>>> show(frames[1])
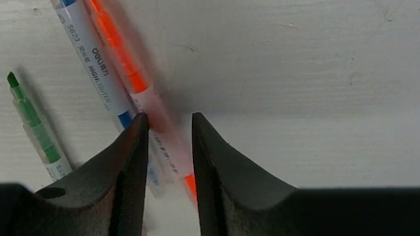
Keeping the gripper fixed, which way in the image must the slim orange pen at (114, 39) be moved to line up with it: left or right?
right

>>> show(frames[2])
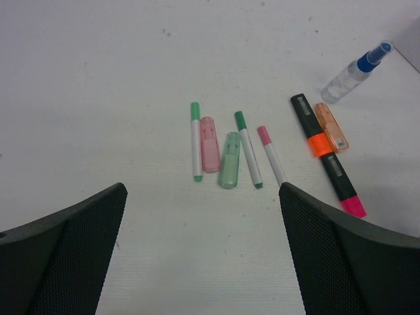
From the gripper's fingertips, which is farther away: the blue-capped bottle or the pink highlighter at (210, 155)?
blue-capped bottle

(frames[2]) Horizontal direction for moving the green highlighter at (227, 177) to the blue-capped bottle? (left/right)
right

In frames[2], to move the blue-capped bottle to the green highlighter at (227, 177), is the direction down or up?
down

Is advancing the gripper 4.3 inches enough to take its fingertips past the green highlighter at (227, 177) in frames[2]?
no

